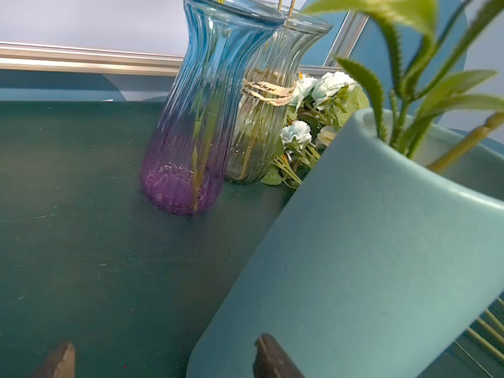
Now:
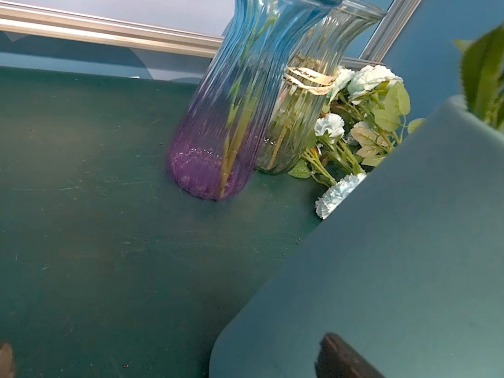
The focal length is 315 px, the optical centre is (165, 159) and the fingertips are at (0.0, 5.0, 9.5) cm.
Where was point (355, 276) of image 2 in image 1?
[290, 277]
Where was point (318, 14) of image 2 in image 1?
[263, 35]
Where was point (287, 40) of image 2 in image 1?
[239, 58]
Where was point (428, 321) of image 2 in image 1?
[349, 312]
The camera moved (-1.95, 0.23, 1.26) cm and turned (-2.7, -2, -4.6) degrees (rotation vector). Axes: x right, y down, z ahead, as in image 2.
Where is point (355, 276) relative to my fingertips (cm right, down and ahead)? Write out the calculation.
Match in image 1: (290, 277)
Lens distortion: small
Corrected for the turn = (290, 277) rotated by (2.7, 2, 4.6) degrees = (291, 272)
Shift in x = 291 - 355 = -64 px
Pixels from centre = 291 - 165 = 126 px
Depth = (focal length * move right - pixels from centre * move ahead) / shift = (315 * (-1.95) - 126 * 1.26) / (-64) = (-614.25 - 158.76) / (-64) = -773.01 / (-64) = 12.1 cm
Right of the camera: about 7.3 cm
Down from the camera: about 4.2 cm
From the fingertips = (right, down, depth) - fingertips = (7.3, 4.2, 12.1) - (0.0, 5.0, 9.5) = (7.3, -0.8, 2.6) cm
Would closing now pinch that exact spot? no
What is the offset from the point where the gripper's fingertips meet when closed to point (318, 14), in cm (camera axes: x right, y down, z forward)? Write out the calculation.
Match in image 1: (263, 35)
Lens distortion: small
Corrected for the turn = (263, 35) rotated by (2.7, 2, 4.6) degrees = (288, 25)
Shift in x = 288 - 318 = -30 px
Pixels from centre = 288 - 165 = 123 px
Depth = (focal length * move right - pixels from centre * move ahead) / shift = (315 * (-1.95) - 123 * 1.26) / (-30) = (-614.25 - 154.98) / (-30) = -769.23 / (-30) = 25.6 cm
Right of the camera: about 12.5 cm
Down from the camera: about -11.1 cm
From the fingertips = (right, down, depth) - fingertips = (12.5, -11.1, 25.6) - (0.0, 5.0, 9.5) = (12.5, -16.1, 16.1) cm
Would closing now pinch that exact spot? no
